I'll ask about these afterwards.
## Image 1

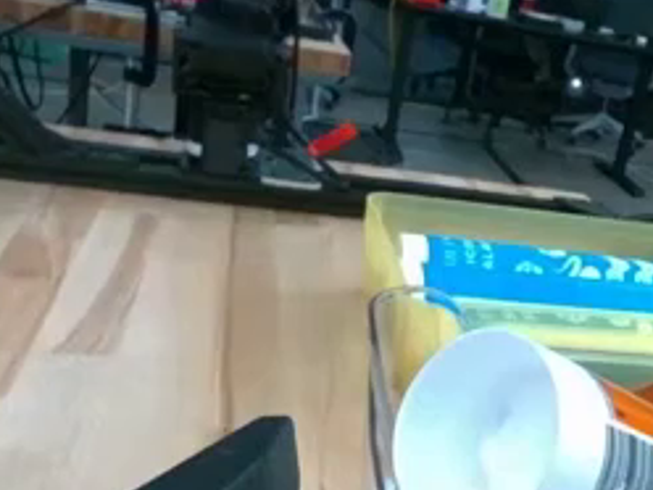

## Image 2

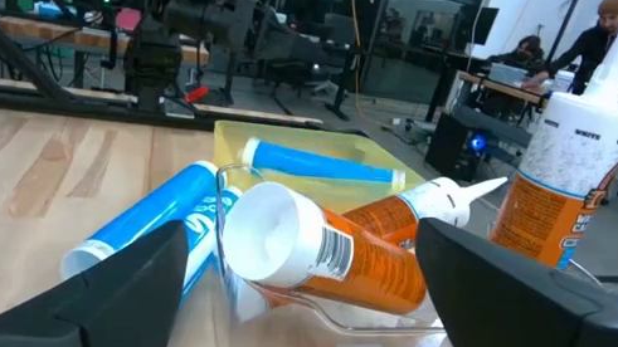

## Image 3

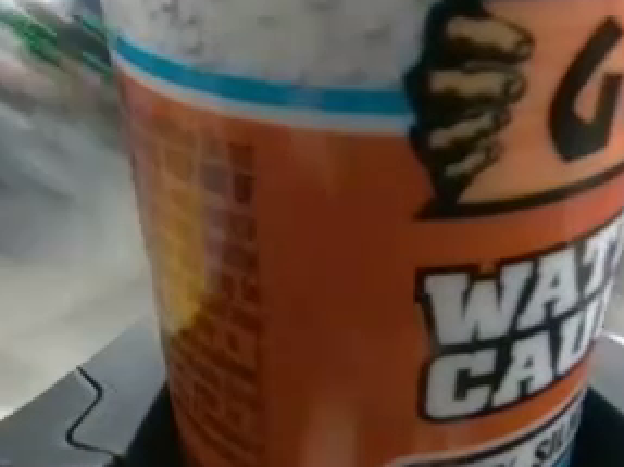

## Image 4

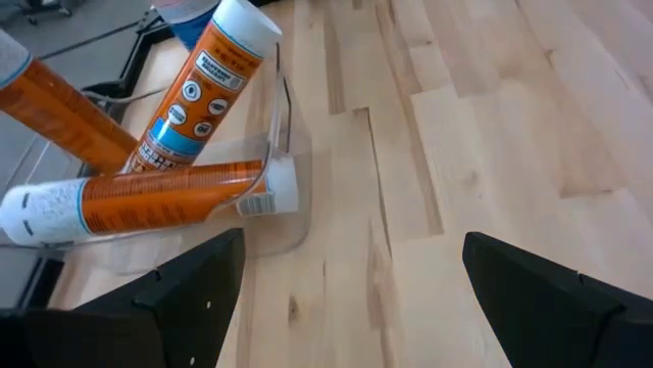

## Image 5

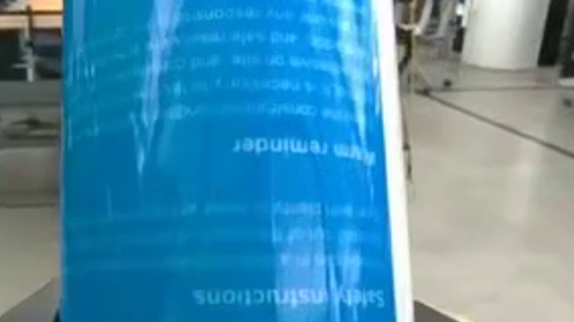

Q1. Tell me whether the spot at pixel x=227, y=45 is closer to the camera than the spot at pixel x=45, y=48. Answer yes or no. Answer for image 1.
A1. Yes.

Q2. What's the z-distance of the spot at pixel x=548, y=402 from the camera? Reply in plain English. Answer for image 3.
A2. Roughly 6.3 centimeters from the viewpoint.

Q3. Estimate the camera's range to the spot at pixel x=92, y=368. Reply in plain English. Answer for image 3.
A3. The depth is 7.4 centimeters.

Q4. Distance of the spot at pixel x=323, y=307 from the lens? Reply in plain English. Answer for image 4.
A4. Estimated at 27.3 centimeters.

